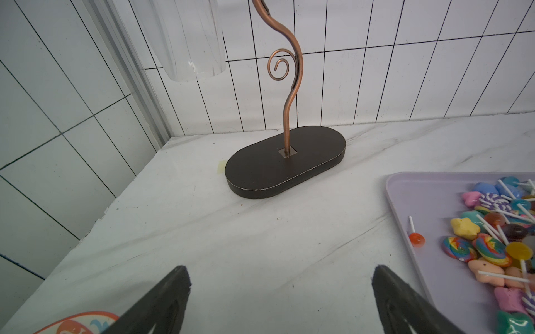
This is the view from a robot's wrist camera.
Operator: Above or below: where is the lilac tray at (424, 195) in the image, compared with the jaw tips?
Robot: The lilac tray at (424, 195) appears above the jaw tips in the image.
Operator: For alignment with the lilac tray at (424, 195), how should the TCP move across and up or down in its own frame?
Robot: The gripper should go 18.5 cm right and 4.8 cm down.
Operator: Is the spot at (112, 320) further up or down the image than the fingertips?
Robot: In the image, the spot at (112, 320) appears further down.
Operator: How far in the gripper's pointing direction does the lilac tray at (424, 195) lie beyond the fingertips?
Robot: Around 13.4 cm forward.
